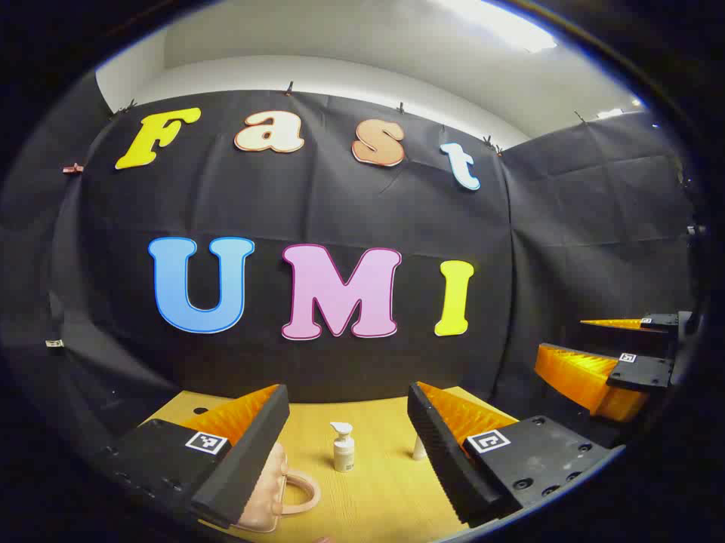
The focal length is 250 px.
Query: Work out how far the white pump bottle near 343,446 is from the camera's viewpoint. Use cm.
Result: 35.9
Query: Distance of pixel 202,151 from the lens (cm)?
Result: 59.3
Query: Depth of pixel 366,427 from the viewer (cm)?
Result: 60.2
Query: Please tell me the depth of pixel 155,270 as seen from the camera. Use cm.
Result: 53.4
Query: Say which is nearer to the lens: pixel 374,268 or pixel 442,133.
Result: pixel 374,268
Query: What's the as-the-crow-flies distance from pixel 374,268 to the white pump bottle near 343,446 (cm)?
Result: 55.6
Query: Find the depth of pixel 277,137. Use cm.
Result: 66.7
